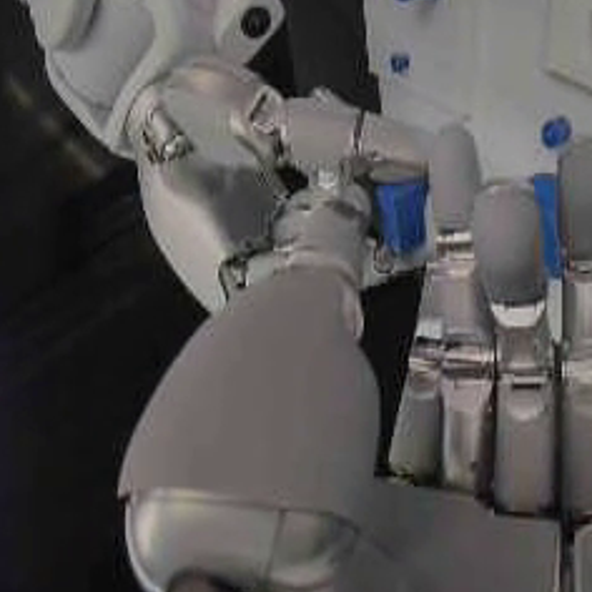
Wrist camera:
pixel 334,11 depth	14.7 in
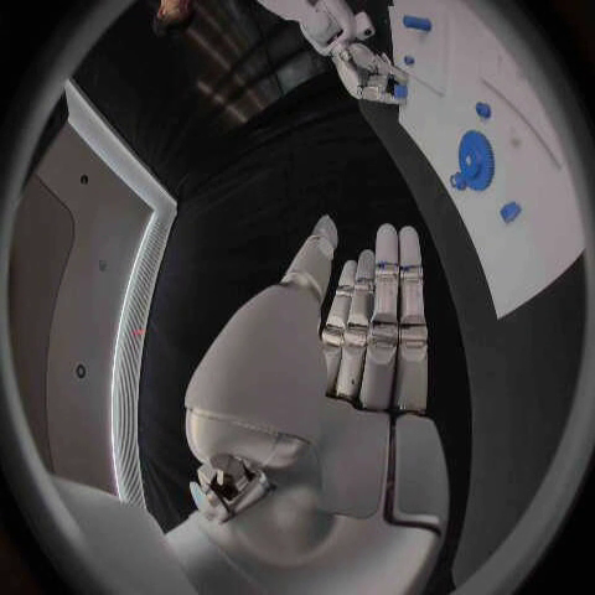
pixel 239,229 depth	34.2 in
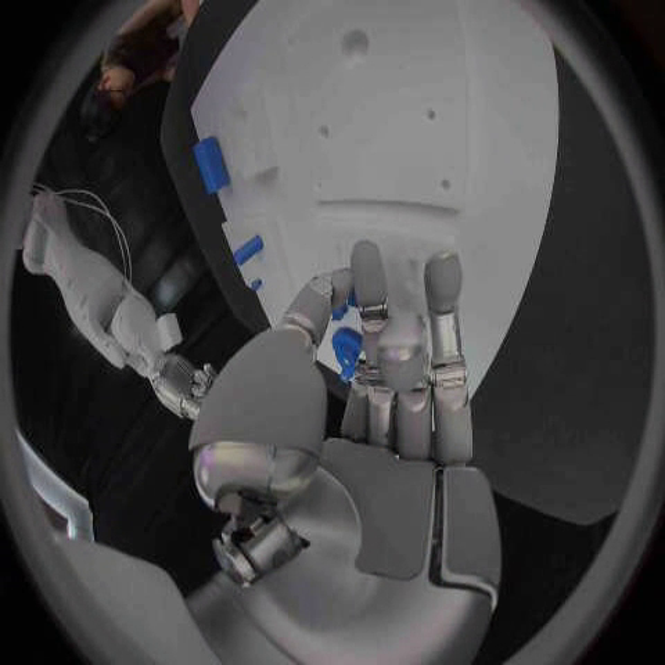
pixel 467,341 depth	5.1 in
